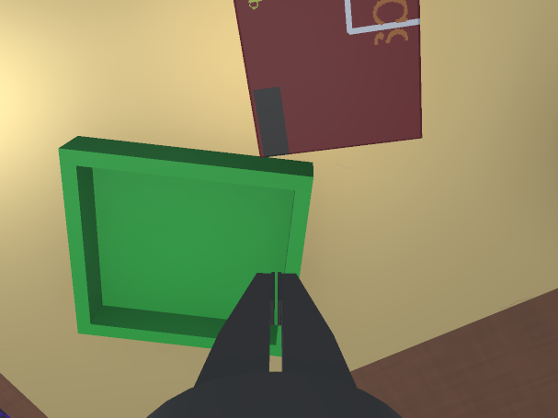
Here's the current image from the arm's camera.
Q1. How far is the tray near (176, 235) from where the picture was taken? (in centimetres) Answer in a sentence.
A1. Relative to the camera, the tray near (176, 235) sits at a depth of 24.0 centimeters.

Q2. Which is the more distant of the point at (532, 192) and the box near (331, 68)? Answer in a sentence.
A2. Of the pair the point at (532, 192) and the box near (331, 68), the one farther out is the point at (532, 192).

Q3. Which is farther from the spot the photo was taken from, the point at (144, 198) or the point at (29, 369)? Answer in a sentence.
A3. Between the point at (144, 198) and the point at (29, 369), the one lying at greater depth is the point at (29, 369).

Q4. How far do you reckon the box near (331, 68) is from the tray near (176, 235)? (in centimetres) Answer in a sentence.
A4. distance from the box near (331, 68) to the tray near (176, 235) is roughly 12.6 centimeters

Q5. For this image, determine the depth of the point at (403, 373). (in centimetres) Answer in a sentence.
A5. The camera is separated from the point at (403, 373) by 27.4 centimeters.

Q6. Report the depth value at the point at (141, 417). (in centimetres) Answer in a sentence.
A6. From the viewpoint of this photo, the point at (141, 417) is 30.1 centimeters away.

